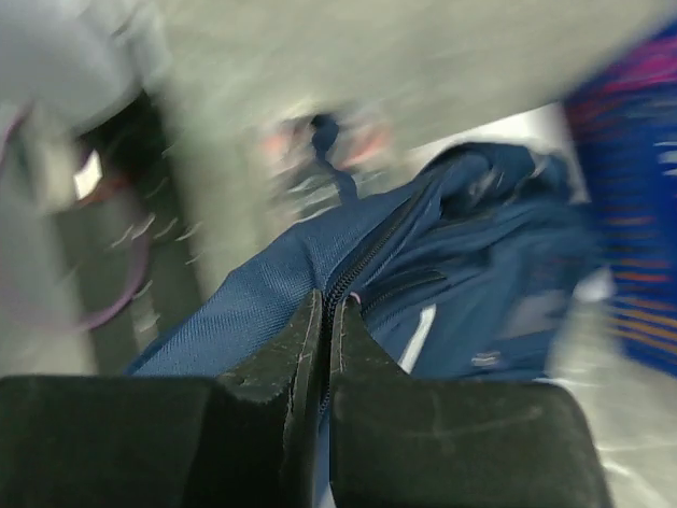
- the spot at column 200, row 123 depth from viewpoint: 41.8 cm
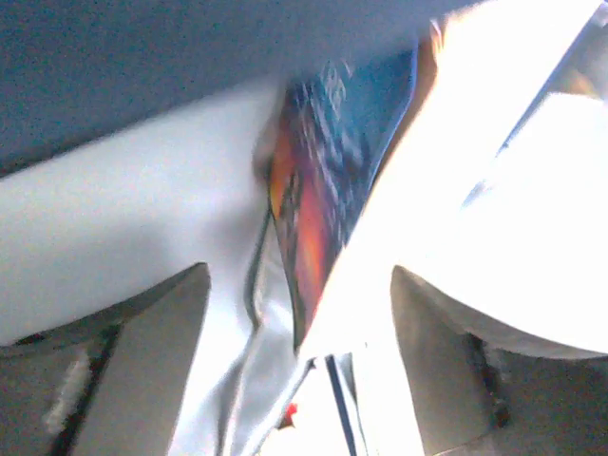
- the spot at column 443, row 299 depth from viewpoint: 10.4 cm
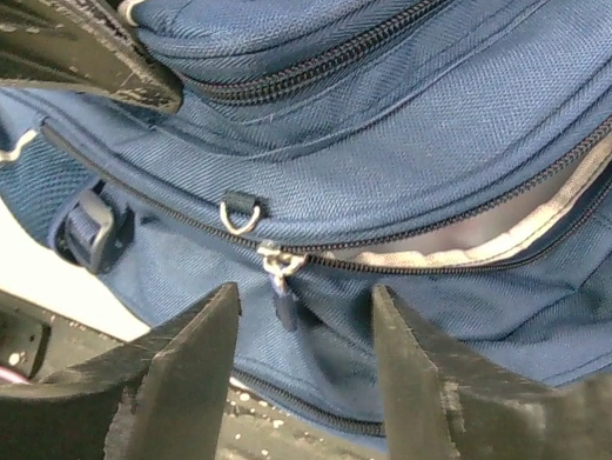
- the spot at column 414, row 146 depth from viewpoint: 11.4 cm
